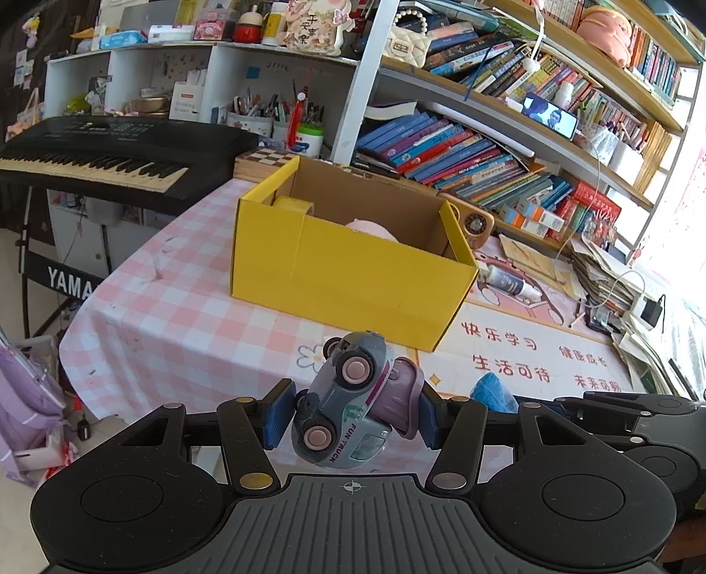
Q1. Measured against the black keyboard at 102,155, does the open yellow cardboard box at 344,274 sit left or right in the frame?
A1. right

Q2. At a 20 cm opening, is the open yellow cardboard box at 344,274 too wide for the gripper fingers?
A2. yes

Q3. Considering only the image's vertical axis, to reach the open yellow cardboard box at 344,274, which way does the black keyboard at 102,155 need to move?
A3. down

